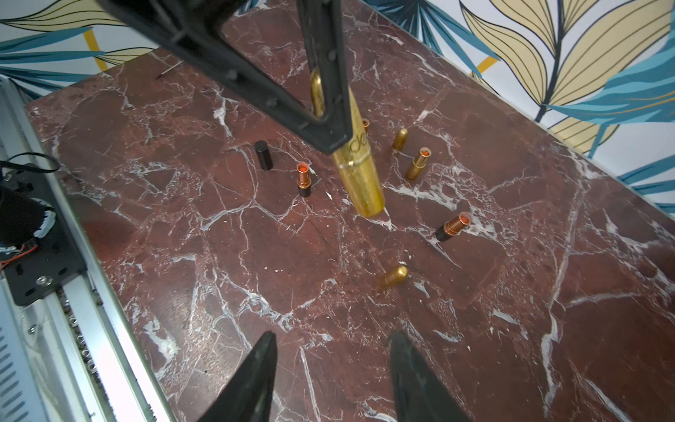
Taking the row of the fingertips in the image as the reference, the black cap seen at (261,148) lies above it.
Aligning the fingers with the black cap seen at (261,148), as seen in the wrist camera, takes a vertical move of 0.2 in up.
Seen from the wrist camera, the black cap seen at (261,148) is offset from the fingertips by 4.2 in to the left.
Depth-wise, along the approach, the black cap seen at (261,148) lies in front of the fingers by 11.3 in.
